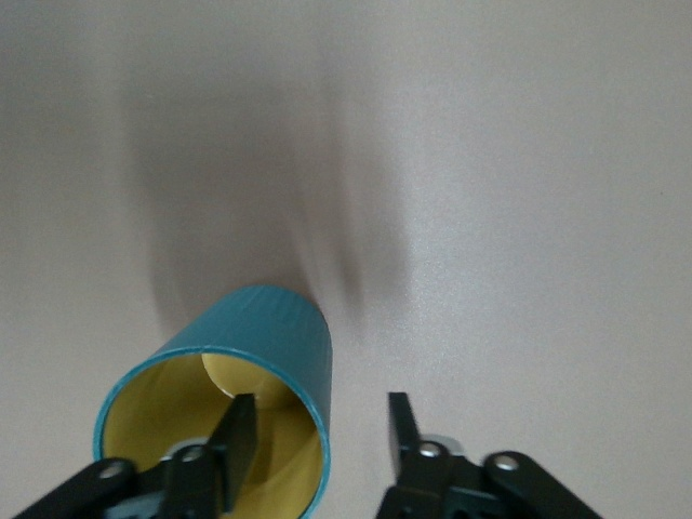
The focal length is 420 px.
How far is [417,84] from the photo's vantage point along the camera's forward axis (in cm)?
21.1

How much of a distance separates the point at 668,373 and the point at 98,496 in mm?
277

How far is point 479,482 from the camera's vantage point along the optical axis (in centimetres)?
10.7

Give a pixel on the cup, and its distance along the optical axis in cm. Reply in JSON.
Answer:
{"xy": [271, 336], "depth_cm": 15.8}

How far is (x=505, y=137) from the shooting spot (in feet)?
0.71

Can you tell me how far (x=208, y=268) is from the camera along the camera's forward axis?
0.749 ft

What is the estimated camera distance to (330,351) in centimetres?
22.1

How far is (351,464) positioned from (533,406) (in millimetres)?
111

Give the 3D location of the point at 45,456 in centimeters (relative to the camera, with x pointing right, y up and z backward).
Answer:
(-18.1, -11.7, -24.8)

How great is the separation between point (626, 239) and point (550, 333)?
0.06m

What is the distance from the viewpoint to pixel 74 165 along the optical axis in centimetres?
22.0

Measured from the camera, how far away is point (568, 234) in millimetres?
223

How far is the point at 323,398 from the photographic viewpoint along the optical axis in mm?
158

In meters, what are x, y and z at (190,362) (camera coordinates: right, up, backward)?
(-0.082, -0.053, -0.216)

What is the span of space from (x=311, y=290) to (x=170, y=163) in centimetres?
10.0

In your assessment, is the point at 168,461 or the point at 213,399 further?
the point at 213,399

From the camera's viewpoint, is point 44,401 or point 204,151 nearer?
point 204,151
